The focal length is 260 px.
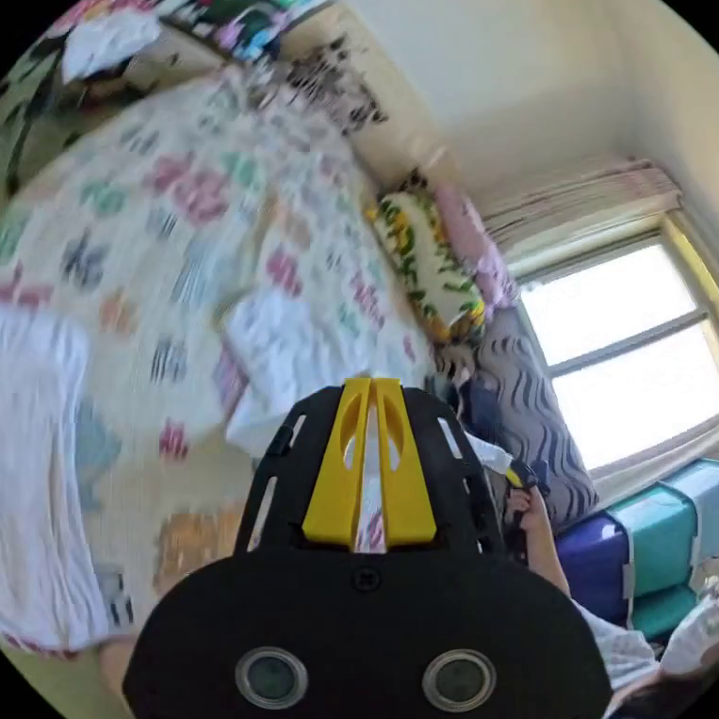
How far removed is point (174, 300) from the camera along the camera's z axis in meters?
0.41

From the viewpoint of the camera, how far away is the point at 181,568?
0.864 ft

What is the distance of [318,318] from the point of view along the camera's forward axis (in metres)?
0.76

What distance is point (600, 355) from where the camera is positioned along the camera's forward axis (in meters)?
1.49

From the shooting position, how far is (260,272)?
24.45 inches

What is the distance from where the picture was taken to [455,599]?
0.04 metres

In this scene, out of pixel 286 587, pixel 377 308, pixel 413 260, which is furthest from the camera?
pixel 413 260

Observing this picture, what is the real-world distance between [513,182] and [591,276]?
1.15 metres

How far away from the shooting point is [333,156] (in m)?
1.26

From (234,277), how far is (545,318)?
7.417 ft

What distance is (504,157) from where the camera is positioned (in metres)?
1.75

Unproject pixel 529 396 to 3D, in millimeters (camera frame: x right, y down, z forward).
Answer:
(975, 205, 1319)

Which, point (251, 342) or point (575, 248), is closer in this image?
point (251, 342)

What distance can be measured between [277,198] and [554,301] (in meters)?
2.21

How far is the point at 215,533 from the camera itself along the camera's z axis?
0.33 meters

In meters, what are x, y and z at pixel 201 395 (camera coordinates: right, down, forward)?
(-0.276, 0.059, 0.412)

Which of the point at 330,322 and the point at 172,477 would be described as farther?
the point at 330,322

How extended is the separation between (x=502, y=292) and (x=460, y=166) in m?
1.30

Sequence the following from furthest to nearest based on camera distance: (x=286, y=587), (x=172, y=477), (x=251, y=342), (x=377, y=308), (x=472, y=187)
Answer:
(x=472, y=187) > (x=377, y=308) > (x=251, y=342) > (x=172, y=477) > (x=286, y=587)

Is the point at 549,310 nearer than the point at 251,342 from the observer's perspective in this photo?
No

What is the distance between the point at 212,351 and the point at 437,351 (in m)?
1.44

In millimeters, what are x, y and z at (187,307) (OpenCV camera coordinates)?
(-323, -99, 433)

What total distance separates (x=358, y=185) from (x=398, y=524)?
187.5 cm
